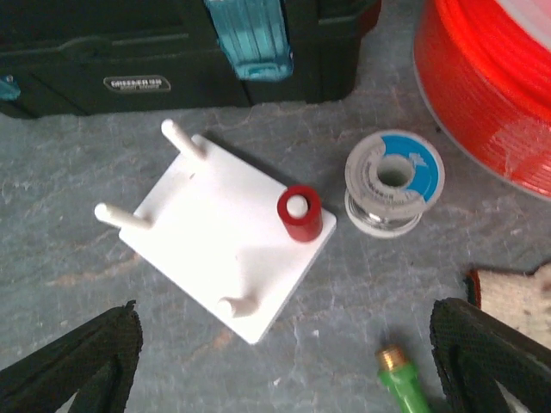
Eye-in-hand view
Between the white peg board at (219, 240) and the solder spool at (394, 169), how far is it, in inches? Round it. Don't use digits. six inches
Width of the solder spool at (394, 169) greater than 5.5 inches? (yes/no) no
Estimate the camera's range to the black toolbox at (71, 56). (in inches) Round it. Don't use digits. ten inches
